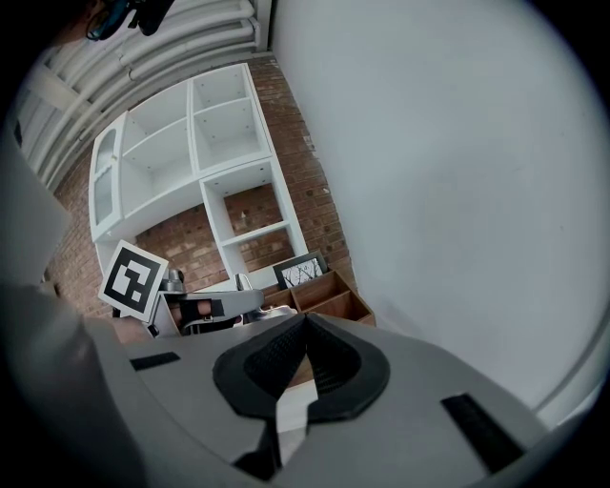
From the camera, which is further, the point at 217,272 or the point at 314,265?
the point at 217,272

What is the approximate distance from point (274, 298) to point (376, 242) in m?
0.543

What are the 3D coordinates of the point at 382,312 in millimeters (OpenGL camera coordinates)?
(440, -401, -730)

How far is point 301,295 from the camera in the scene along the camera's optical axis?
269 mm

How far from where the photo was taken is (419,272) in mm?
438

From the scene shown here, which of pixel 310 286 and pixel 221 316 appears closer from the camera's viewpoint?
pixel 221 316

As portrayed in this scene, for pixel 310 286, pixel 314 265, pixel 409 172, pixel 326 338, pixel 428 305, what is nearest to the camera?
pixel 326 338

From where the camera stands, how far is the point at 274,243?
807 millimetres

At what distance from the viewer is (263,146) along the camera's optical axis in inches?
19.36

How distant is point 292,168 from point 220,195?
441mm

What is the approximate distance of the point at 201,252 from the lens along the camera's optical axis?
0.717 meters

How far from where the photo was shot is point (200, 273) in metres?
0.719

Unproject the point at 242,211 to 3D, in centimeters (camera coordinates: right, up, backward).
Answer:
(-35.8, 17.8, -75.6)

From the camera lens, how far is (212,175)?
0.440 m

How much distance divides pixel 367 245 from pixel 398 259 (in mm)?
197

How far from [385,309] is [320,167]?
927 millimetres

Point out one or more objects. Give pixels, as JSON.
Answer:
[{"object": "organizer", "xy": [329, 294]}]

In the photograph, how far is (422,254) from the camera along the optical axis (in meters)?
0.406
